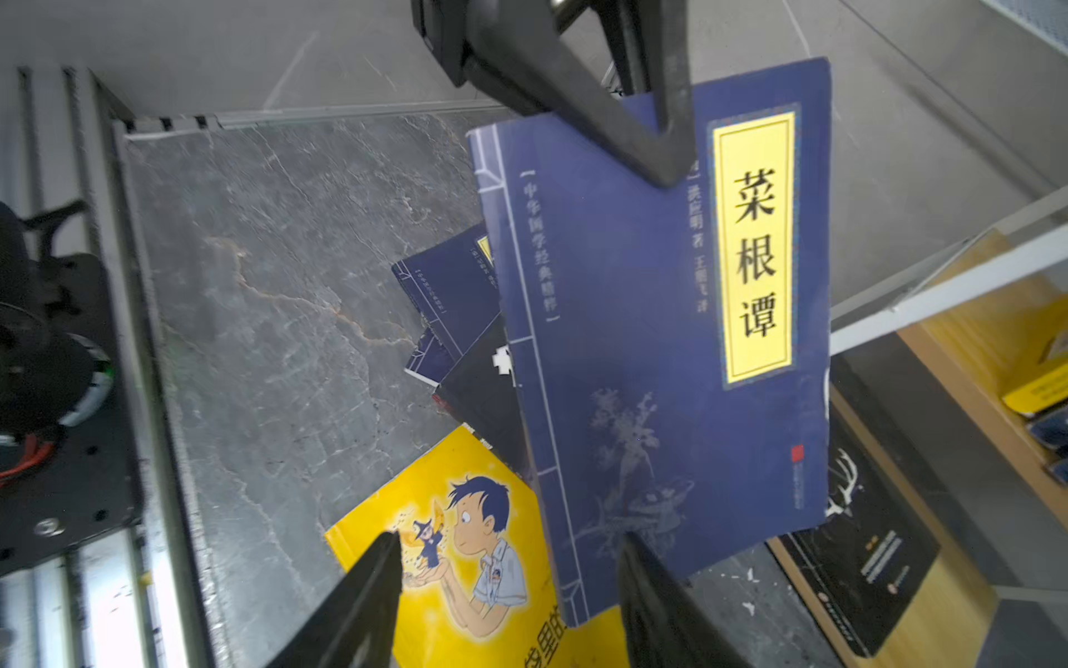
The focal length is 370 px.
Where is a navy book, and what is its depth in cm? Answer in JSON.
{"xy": [665, 295], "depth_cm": 14.1}
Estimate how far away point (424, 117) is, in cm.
47.8
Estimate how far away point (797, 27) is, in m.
0.476
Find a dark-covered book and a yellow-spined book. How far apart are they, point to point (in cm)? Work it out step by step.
Dark-covered book: at (428, 365), depth ≈ 32.5 cm
Yellow-spined book: at (476, 613), depth ≈ 25.2 cm
Offset across the image ≈ 15.8 cm
Depth offset = 32.5 - 25.2 = 7.3 cm
Distance = sqrt(offset across the image^2 + depth offset^2) = sqrt(15.8^2 + 7.3^2) = 17.4 cm
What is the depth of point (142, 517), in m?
0.237
